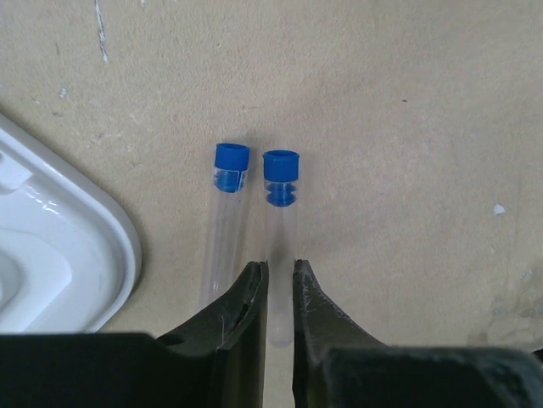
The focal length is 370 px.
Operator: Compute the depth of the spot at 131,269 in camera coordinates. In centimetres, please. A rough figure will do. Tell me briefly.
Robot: It's 15 cm away.
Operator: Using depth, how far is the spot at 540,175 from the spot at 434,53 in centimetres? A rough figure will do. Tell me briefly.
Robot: The distance is about 8 cm.
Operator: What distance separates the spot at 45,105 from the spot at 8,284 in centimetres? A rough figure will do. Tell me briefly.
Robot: The distance is about 7 cm.
